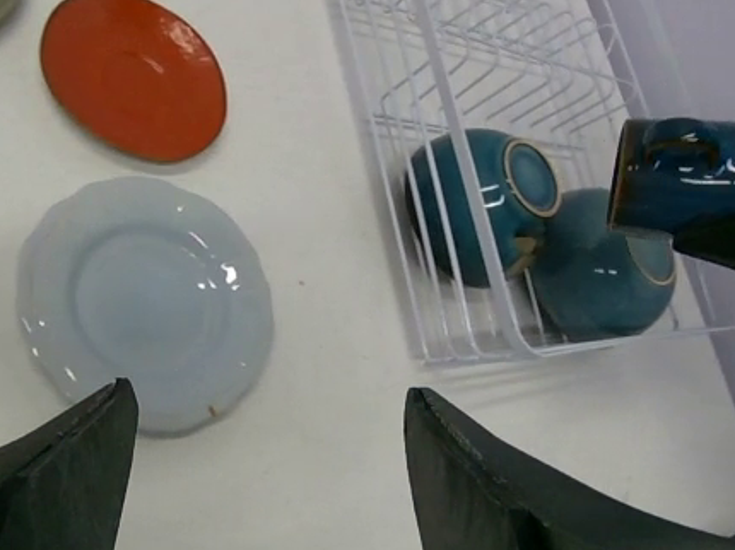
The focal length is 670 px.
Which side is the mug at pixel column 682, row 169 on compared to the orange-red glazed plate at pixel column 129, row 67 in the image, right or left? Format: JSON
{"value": "right"}
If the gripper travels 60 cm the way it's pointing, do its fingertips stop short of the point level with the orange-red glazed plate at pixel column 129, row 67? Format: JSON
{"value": false}
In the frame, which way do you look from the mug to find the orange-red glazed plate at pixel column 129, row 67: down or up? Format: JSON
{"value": "up"}
